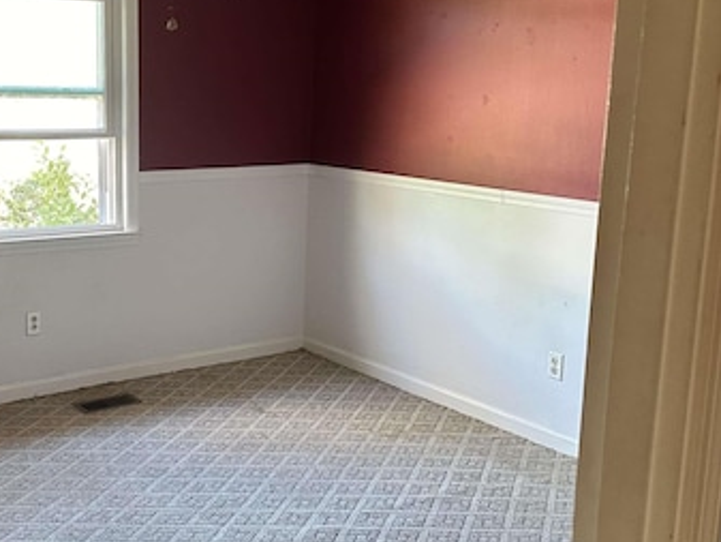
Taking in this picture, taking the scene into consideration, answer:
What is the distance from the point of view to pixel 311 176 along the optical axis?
5102mm

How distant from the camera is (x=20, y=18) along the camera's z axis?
3.93 meters

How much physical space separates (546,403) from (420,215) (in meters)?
1.08

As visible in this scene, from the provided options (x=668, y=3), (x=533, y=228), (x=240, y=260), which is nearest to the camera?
(x=668, y=3)

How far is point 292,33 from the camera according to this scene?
16.0ft

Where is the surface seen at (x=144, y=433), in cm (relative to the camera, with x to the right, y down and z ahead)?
(-94, 71, 392)

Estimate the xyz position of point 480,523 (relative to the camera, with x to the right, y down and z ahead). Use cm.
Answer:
(41, 89, 335)

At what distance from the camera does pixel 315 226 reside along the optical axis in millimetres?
5126

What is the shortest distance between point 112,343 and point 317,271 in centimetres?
125

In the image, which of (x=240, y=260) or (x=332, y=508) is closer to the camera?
(x=332, y=508)

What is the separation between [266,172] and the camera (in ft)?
16.1

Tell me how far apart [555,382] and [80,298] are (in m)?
2.21

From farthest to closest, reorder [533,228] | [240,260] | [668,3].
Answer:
[240,260] > [533,228] > [668,3]

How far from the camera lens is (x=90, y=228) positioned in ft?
14.2

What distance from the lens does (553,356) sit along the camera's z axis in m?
4.04

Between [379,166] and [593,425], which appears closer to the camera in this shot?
[593,425]

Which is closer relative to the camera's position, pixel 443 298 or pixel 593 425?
pixel 593 425

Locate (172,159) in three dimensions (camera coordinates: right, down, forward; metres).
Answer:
(-0.95, -0.56, 4.53)

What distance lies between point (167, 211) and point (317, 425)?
1323mm

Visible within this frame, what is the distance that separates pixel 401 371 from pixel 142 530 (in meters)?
1.93

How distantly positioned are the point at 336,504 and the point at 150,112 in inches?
83.6

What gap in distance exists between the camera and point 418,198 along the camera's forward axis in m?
4.54

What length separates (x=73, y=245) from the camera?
4.22 meters
